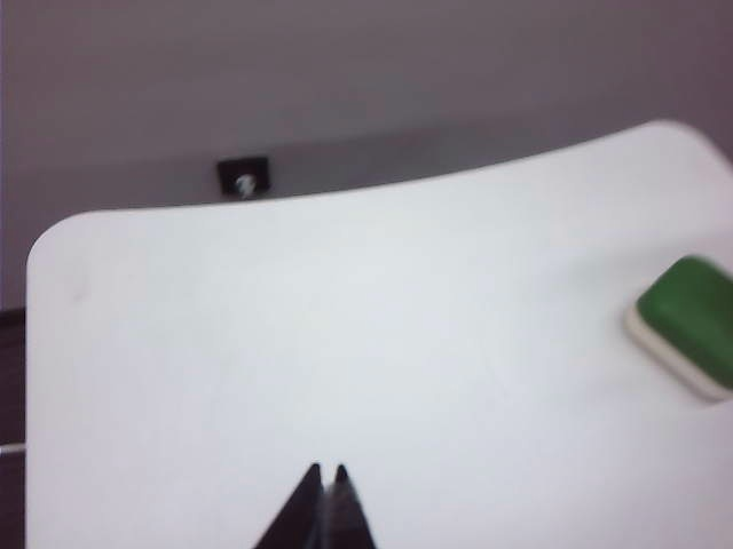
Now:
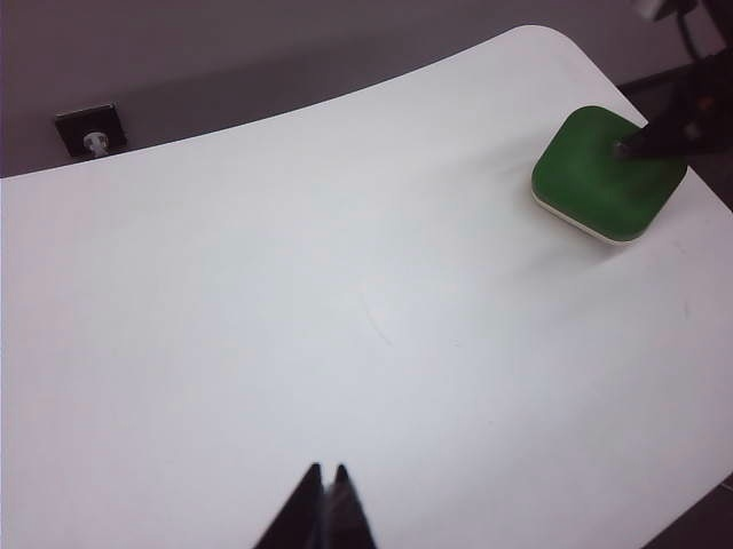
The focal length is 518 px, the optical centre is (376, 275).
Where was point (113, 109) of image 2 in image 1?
[266, 158]
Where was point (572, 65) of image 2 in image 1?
[702, 169]
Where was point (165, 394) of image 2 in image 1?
[301, 407]
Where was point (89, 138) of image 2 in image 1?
[241, 181]
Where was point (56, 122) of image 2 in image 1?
[218, 163]
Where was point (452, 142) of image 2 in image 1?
[578, 226]
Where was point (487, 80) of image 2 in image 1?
[616, 174]
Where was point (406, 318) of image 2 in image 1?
[518, 381]
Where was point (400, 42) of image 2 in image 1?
[525, 127]
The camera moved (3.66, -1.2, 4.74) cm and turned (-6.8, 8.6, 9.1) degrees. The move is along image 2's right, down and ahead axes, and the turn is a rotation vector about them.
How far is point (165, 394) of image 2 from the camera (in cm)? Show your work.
Match in image 1: (301, 407)
Lens distortion: small
Without the rotation = (301, 407) rotated by (6.8, -8.6, -9.1) degrees = (240, 363)
Parallax in x = 240 - 165 = 75 px
Pixels from centre = 240 - 376 = -136 px
Depth = (focal length · move right - pixels from centre · move ahead) / parallax = (518 · 3.66 - (-136) · 4.74) / 75 = (1895.88 - (-644.64)) / 75 = 2540.52 / 75 = 33.9 cm
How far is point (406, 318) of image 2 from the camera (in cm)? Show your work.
Match in image 1: (518, 381)
Lens distortion: small
Without the rotation = (518, 381) rotated by (6.8, -8.6, -9.1) degrees = (445, 300)
Parallax in x = 445 - 406 = 39 px
Pixels from centre = 445 - 376 = 69 px
Depth = (focal length · move right - pixels from centre · move ahead) / parallax = (518 · 3.66 - 69 · 4.74) / 39 = (1895.88 - 327.06) / 39 = 1568.82 / 39 = 40.2 cm
